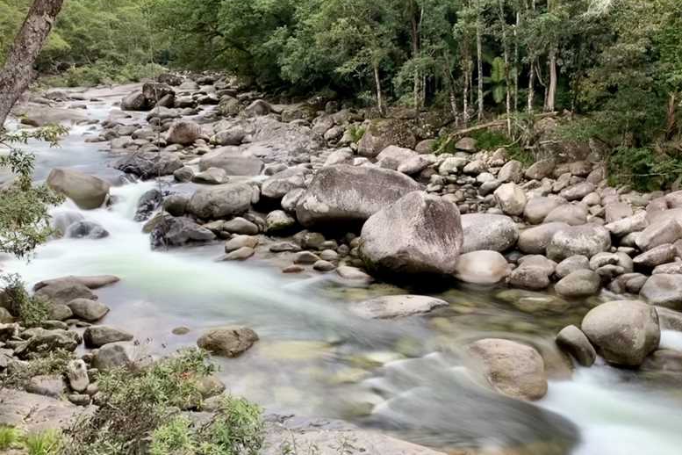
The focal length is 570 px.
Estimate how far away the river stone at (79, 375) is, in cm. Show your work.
Edge pixels: (74, 358), (80, 392)
True span ≈ 36.3 cm
Span in pixels = sqrt((80 - 74)^2 + (392 - 358)^2) = 35 px
Distance from the camera = focal length * true span / span in pixels = 570 * 36.3 / 35 = 591.2 cm
